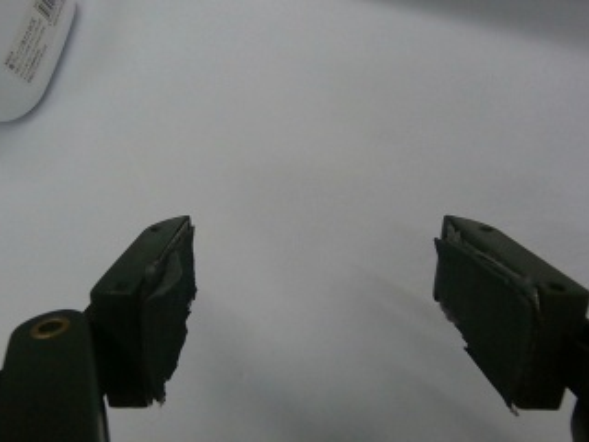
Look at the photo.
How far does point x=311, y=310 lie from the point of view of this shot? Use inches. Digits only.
6.1

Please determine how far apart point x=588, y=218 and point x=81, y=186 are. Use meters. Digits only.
0.224

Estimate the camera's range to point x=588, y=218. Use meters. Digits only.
0.140

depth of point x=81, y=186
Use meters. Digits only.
0.207

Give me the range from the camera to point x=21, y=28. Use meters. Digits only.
0.214

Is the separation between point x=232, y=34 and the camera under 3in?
no

